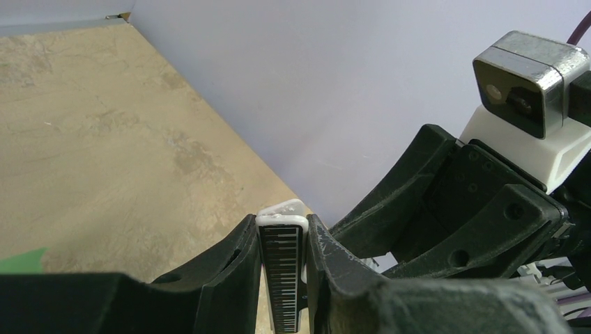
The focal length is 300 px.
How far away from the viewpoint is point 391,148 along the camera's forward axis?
61.9 centimetres

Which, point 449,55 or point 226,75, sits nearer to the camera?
point 449,55

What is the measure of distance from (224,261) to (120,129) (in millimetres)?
489

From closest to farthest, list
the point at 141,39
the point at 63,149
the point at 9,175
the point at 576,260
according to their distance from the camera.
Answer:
the point at 576,260 < the point at 9,175 < the point at 63,149 < the point at 141,39

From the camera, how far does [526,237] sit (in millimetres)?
134

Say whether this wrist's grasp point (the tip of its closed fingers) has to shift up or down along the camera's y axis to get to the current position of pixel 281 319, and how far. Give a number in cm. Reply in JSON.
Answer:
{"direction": "down", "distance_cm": 5.7}

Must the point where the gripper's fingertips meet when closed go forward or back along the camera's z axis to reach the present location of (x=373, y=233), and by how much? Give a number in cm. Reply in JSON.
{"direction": "forward", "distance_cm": 4.7}

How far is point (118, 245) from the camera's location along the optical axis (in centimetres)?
39.3

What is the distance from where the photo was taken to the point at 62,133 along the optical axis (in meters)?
0.42

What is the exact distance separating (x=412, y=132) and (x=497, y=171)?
456mm

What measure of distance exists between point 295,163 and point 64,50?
1.545 ft

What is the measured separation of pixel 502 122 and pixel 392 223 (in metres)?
0.09

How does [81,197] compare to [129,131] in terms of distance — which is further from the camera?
[129,131]

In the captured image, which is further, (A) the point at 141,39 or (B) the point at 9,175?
(A) the point at 141,39

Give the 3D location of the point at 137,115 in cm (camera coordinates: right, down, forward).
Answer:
(-28.2, -9.5, 51.7)

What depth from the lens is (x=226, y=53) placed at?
62.9 cm

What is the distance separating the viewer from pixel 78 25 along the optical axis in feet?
1.74

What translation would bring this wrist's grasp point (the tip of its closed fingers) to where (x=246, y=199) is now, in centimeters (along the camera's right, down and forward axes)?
(-9.8, 3.3, 44.3)

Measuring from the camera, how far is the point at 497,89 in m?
0.15

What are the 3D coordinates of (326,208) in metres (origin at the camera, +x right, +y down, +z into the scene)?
(0.065, 0.095, 0.739)

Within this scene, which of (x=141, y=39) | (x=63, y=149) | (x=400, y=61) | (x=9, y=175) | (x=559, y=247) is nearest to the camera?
(x=559, y=247)

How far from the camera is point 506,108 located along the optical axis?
0.502 feet

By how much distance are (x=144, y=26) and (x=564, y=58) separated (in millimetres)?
744

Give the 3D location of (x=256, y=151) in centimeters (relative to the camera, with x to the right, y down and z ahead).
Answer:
(-10.2, -4.3, 69.8)

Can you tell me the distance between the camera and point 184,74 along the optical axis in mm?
678

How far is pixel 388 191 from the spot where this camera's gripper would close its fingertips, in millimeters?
75

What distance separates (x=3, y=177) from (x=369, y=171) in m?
0.59
